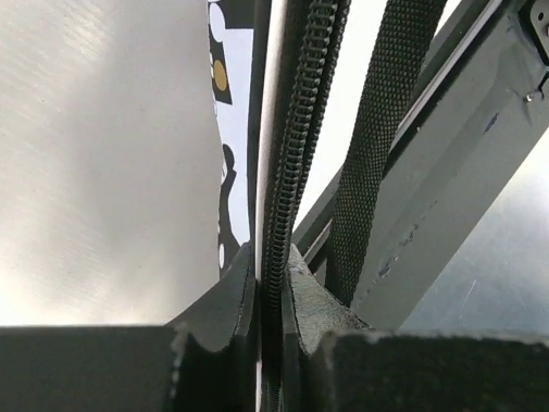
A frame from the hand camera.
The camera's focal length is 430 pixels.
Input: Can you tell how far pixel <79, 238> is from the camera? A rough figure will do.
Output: around 24 centimetres
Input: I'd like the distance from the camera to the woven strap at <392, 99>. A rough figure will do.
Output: around 11 centimetres
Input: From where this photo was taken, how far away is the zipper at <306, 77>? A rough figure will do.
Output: around 8 centimetres
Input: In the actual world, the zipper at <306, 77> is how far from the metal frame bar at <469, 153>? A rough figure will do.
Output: around 32 centimetres
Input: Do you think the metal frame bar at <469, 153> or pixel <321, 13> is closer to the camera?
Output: pixel <321, 13>
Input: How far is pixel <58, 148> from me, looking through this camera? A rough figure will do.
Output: around 22 centimetres
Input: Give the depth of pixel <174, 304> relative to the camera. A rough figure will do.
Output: around 28 centimetres
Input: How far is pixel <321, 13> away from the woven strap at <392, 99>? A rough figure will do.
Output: around 4 centimetres
